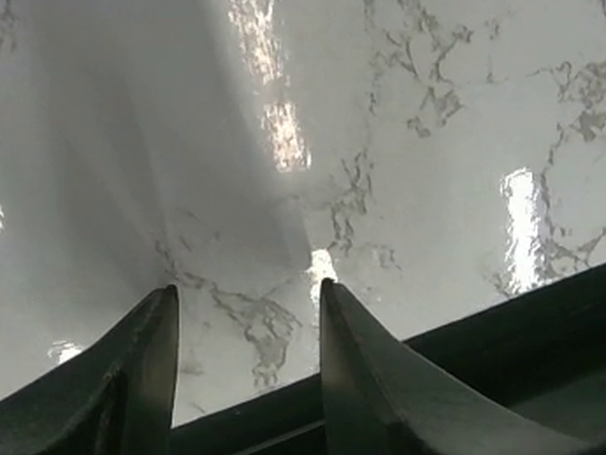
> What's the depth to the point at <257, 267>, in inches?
6.0 inches
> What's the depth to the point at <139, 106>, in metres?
0.126 metres
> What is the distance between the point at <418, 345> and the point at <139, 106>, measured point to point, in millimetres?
99 millimetres
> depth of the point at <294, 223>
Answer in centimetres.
15.0 centimetres
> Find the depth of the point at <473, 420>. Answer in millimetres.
81 millimetres
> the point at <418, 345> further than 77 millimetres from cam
yep
